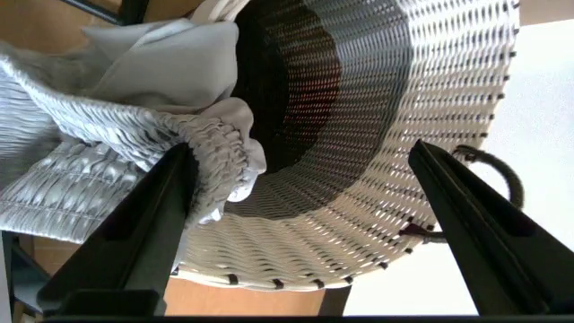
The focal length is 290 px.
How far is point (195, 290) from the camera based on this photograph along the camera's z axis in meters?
0.698

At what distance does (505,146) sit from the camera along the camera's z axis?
2.233 ft

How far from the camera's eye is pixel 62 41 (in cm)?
45.6

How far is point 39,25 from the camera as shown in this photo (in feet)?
1.423

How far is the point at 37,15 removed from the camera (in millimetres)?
428

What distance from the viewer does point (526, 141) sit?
2.135 feet
